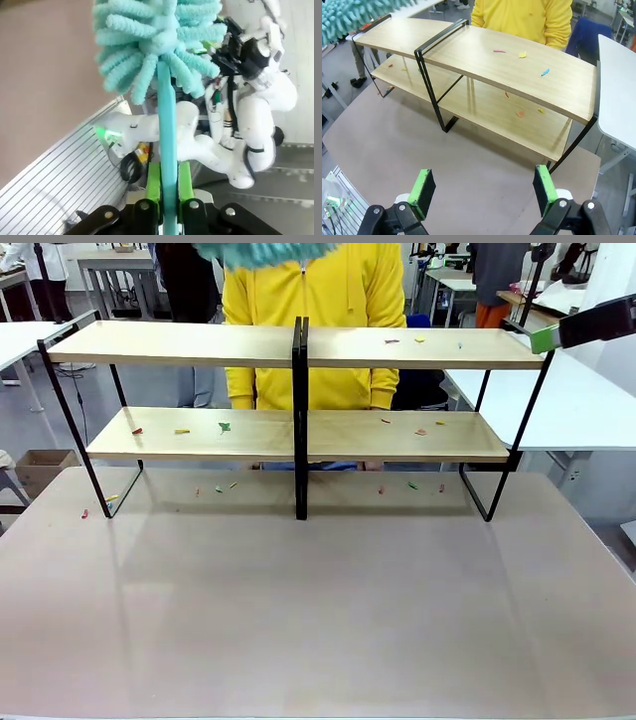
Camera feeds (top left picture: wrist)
is the teal fluffy duster located at x=154, y=22 behind the point at x=280, y=104 depth-wise
no
is the point at x=120, y=231 behind the point at x=308, y=11 depth-wise
no
is the point at x=37, y=195 behind the point at x=308, y=146 depth-wise
no
is the point at x=251, y=115 behind the point at x=64, y=76 depth-wise
no
